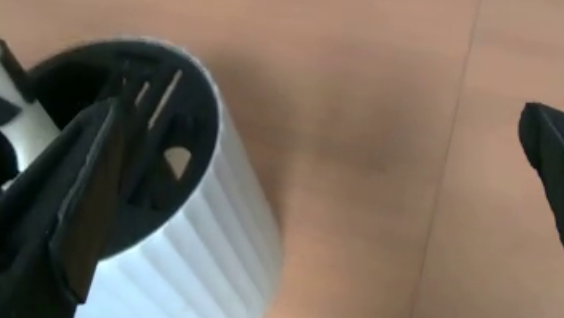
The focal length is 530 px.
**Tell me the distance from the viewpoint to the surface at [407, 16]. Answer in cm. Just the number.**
58.1

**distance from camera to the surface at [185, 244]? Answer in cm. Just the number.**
27.8

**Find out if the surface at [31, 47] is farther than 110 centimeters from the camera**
no

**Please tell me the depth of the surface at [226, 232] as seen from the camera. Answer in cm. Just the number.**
31.1

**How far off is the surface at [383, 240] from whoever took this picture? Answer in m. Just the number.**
0.446

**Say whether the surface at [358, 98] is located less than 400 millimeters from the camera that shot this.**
no

